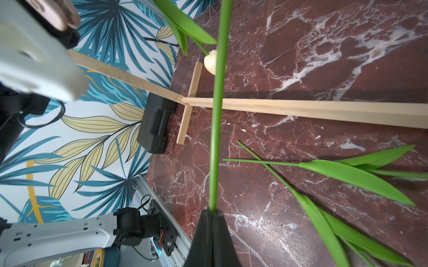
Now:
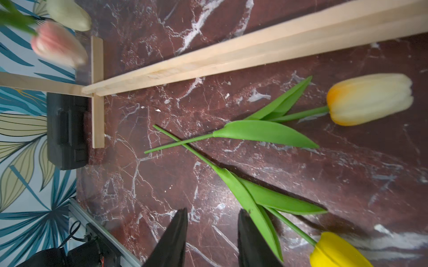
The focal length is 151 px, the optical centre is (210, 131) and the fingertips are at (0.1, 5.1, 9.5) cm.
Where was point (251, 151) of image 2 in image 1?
[334, 189]
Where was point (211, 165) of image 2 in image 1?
[290, 189]
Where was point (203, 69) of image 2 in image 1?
[302, 113]
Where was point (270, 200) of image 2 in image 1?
[351, 236]
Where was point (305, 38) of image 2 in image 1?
[416, 118]
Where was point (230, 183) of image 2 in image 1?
[308, 209]
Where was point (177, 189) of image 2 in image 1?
[248, 198]
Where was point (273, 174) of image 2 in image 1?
[355, 215]
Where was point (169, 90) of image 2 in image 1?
[259, 117]
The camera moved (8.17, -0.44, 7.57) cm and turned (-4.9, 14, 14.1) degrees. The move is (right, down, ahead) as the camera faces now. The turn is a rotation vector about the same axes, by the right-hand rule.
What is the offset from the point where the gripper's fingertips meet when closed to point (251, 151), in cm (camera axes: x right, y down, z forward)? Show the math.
Match in image 1: (334, 189)
Lens distortion: small
With the camera's turn undone = (334, 189) rotated by (4.9, -14, -14.1) degrees = (287, 145)
Disparity in x = 287 − 251 = 36 px
Pixels from centre = 287 − 210 = 77 px
Depth = (focal length × move right − pixels from centre × move ahead) ÷ disparity = (151 × 8.17 − 77 × 7.57) ÷ 36 = (1233.67 − 582.89) ÷ 36 = 650.78 ÷ 36 = 18.1 cm
Right of the camera ≈ 4.9 cm
Down from the camera ≈ 2.2 cm
From the fingertips = (right, down, depth) − fingertips = (4.9, 2.2, 18.1) − (0.1, 5.1, 9.5) = (4.8, -2.9, 8.6) cm
Would closing now pinch that exact spot? no
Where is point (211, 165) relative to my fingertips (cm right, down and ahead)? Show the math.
Match in image 1: (290, 189)
Lens distortion: small
With the camera's turn undone = (290, 189) rotated by (4.9, -14, -14.1) degrees = (255, 156)
Disparity in x = 255 − 211 = 44 px
Pixels from centre = 255 − 210 = 45 px
Depth = (focal length × move right − pixels from centre × move ahead) ÷ disparity = (151 × 8.17 − 45 × 7.57) ÷ 44 = (1233.67 − 340.65) ÷ 44 = 893.02 ÷ 44 = 20.3 cm
Right of the camera ≈ 0.2 cm
Down from the camera ≈ 4.3 cm
From the fingertips = (right, down, depth) − fingertips = (0.2, 4.3, 20.3) − (0.1, 5.1, 9.5) = (0.1, -0.8, 10.8) cm
Would closing now pinch that exact spot? no
